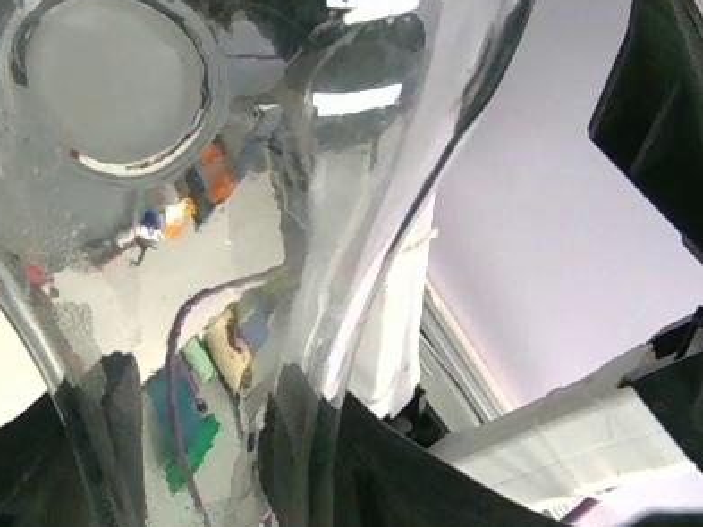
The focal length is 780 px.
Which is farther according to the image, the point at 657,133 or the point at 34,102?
the point at 657,133

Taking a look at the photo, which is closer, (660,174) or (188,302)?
(188,302)

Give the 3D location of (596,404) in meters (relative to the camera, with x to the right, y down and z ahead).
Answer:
(0.129, 0.076, 0.443)

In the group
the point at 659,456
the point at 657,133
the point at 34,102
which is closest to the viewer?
the point at 34,102

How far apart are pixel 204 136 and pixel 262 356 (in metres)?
0.030

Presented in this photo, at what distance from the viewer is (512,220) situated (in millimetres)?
783

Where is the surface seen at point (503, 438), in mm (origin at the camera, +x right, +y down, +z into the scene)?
(90, 107, 494)

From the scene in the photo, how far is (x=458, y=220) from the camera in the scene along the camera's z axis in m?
0.816

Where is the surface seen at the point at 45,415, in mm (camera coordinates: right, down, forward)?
(-41, 20, 99)

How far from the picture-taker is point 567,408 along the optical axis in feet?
1.508

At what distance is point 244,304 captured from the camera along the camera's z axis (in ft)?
0.337

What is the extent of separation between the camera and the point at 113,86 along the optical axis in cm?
9.4

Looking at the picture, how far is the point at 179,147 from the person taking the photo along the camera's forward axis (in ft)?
0.321

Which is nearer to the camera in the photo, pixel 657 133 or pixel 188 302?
pixel 188 302

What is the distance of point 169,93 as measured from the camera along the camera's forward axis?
96 mm

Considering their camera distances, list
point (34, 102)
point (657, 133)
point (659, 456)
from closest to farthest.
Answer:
1. point (34, 102)
2. point (657, 133)
3. point (659, 456)

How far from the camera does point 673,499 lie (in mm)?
850

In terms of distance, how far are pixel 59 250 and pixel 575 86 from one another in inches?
26.09

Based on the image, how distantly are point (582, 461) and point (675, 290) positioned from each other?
320 millimetres

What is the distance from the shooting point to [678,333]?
430 millimetres

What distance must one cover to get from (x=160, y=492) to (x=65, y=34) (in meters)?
0.061

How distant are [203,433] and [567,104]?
664mm
